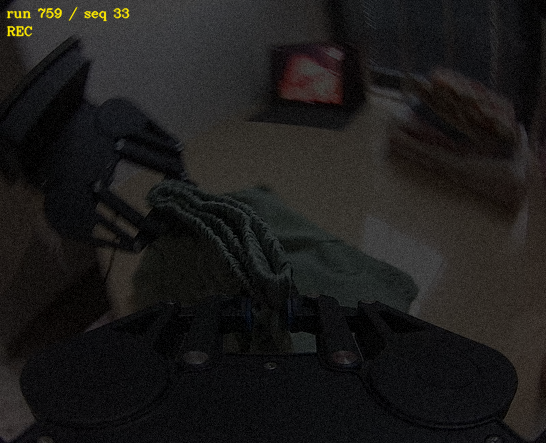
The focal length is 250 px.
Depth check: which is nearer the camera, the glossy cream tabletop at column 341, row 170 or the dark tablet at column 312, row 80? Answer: the glossy cream tabletop
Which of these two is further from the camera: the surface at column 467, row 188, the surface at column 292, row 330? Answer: the surface at column 467, row 188
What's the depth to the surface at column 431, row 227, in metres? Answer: 0.297 m
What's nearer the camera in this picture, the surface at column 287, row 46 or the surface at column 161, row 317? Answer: the surface at column 161, row 317
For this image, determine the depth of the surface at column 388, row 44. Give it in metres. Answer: 0.504 m
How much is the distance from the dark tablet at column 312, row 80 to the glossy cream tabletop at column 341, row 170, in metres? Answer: 0.300 m
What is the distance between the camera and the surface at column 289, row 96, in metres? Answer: 0.626 m
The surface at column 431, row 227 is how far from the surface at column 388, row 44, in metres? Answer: 0.534 m
